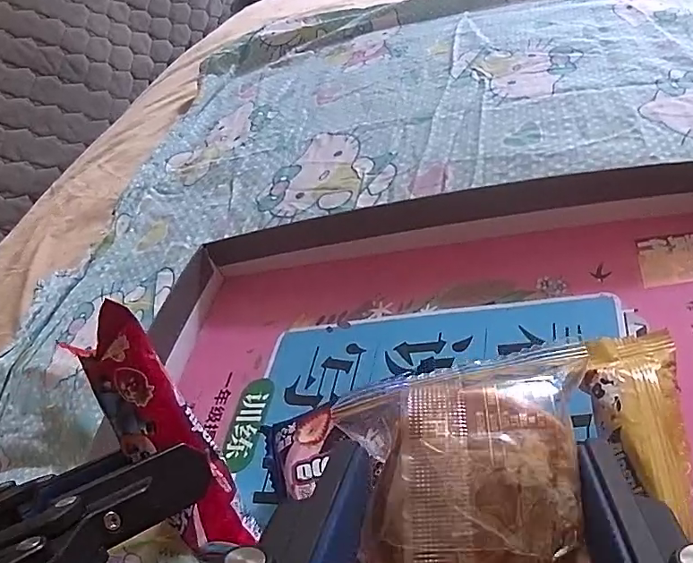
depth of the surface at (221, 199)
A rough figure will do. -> Around 434 millimetres.
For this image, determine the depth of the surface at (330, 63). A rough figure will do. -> Roughly 554 millimetres from the viewpoint.
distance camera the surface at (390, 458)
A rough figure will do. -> 109 millimetres.
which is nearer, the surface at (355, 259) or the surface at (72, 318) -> That would be the surface at (355, 259).
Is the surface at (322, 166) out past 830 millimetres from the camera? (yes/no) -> no
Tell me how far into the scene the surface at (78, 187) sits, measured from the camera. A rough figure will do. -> 578 millimetres.
